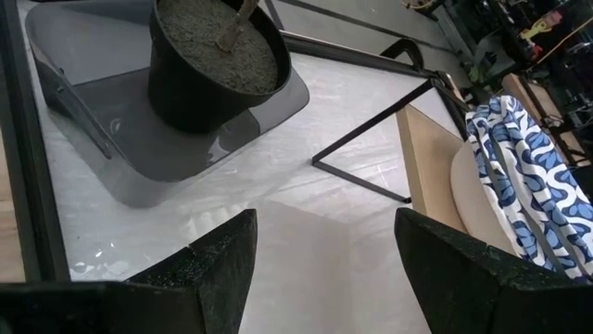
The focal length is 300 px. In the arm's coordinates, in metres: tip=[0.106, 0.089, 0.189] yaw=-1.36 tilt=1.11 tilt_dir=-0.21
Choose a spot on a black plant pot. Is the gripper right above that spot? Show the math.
Black plant pot: at (218, 57)
Where the gripper would land: (158, 303)
Error right in the picture ≈ -0.029 m (measured parallel to the ground, though from here the point appears right of the landing spot)
Error up in the picture ≈ 0.171 m
Picture right, in the arm's axes = (cos(yaw), sin(yaw)) = (cos(-1.36), sin(-1.36)) = (0.209, -0.978)
Picture up, in the arm's axes = (-sin(yaw), cos(yaw)) = (0.978, 0.209)
Move = error right × picture right + error up × picture up = -0.029 × (0.209, -0.978) + 0.171 × (0.978, 0.209) = (0.161, 0.064) m
Goal = tip + move = (0.106, 0.089) + (0.161, 0.064) = (0.267, 0.153) m
Length of the move = √(0.161² + 0.064²) = 0.173 m
Lined up (within 0.02 m)? 0.173 ≥ 0.02, so no
